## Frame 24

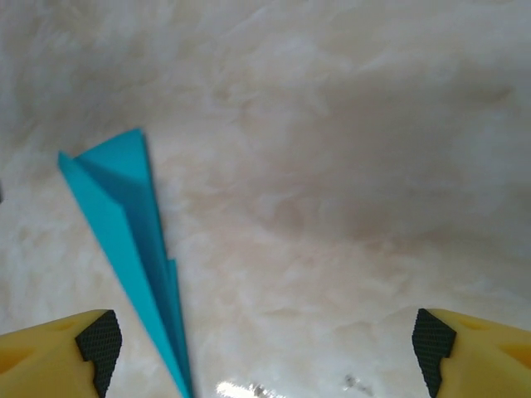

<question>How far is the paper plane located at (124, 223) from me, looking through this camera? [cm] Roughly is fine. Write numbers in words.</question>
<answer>twenty-two centimetres</answer>
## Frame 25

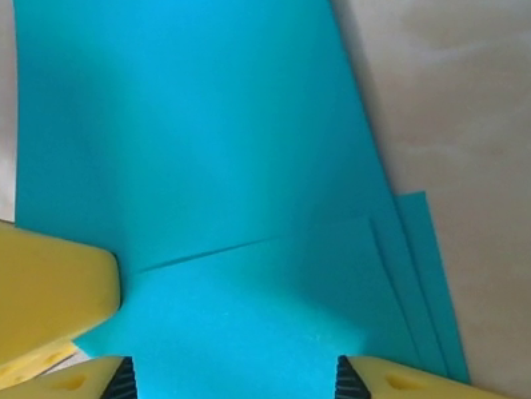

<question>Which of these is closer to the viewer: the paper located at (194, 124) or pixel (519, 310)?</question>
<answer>pixel (519, 310)</answer>
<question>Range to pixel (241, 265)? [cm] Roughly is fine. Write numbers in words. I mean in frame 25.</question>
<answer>twelve centimetres</answer>
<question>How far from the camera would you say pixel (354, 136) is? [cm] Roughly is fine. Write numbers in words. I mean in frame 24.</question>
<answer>eighteen centimetres</answer>
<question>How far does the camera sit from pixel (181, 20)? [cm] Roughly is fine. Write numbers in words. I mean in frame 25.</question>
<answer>twelve centimetres</answer>
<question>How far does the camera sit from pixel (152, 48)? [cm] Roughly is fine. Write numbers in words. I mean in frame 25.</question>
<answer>thirteen centimetres</answer>
